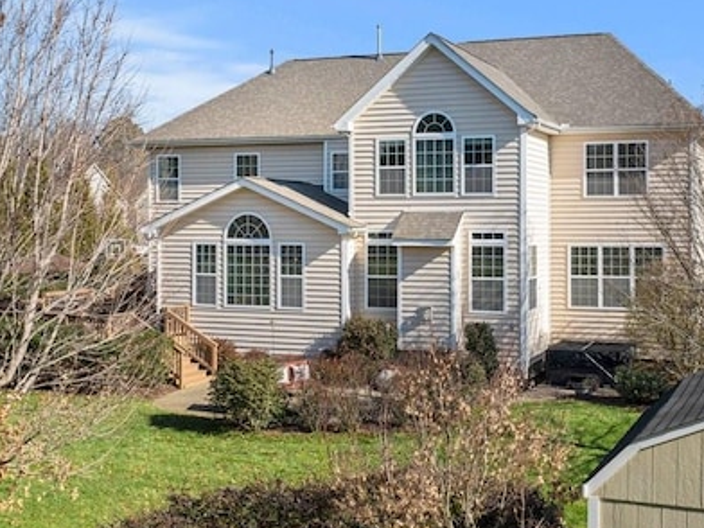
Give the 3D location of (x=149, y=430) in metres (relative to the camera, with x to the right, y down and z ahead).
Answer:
(-3.71, 3.07, 16.35)

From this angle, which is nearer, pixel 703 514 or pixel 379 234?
pixel 703 514

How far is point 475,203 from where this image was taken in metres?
20.8

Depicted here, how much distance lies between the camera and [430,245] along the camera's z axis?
20.3 m

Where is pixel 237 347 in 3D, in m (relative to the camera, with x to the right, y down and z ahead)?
(-2.95, 2.18, 22.82)

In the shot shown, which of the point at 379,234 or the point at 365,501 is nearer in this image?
the point at 365,501

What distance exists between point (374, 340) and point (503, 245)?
388 cm

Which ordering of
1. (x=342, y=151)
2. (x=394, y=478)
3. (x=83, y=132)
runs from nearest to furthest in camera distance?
(x=394, y=478) < (x=83, y=132) < (x=342, y=151)

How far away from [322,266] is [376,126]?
378cm

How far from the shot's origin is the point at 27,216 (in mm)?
9609

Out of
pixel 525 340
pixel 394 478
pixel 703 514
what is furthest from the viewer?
pixel 525 340

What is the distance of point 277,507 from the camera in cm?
935

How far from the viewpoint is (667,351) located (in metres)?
16.2

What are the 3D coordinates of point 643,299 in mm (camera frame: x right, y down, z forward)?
(5945, 718, 17078)

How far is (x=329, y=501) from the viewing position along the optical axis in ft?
30.2

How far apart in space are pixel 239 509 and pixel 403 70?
45.9ft

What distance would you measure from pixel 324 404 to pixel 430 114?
8570 mm

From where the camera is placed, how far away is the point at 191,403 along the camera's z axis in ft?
61.0

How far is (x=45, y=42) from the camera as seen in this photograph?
29.9 feet

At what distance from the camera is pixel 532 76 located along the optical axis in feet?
78.9

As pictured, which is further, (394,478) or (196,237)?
(196,237)

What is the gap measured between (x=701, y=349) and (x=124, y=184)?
375 inches

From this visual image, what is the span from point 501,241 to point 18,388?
13382mm
